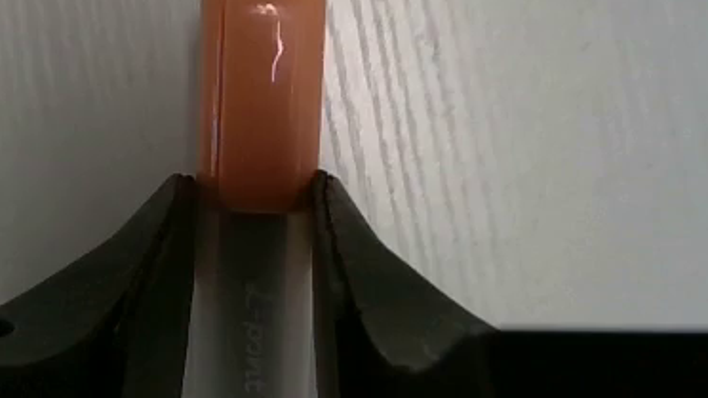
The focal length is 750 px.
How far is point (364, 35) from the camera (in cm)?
18.7
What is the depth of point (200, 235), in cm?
15.5
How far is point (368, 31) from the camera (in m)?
0.187
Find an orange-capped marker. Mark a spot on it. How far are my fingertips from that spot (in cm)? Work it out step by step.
Where the fingertips would meet: at (256, 195), depth ≈ 14.9 cm
Orange-capped marker: at (263, 10), depth ≈ 14.8 cm
Forward = object depth − fingertip depth = 14.8 − 14.9 = -0.1 cm
Right of the fingertips ≈ 0.1 cm
Down from the fingertips ≈ -3.7 cm
Distance = √(forward² + right² + down²) = √((-0.1)² + 0.1² + (-3.7)²) = 3.7 cm
